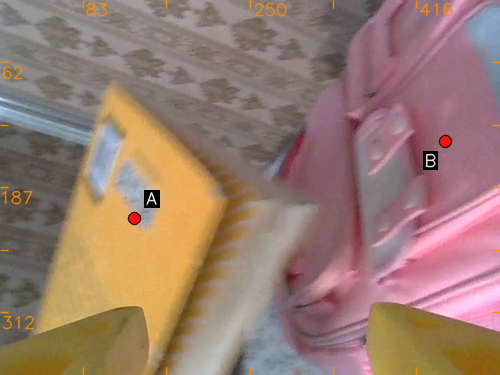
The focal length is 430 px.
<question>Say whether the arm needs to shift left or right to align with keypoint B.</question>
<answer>I'd say right.</answer>
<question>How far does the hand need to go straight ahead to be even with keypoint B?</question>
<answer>Something like 15.1 centimeters.</answer>
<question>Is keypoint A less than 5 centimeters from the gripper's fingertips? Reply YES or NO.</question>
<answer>NO</answer>
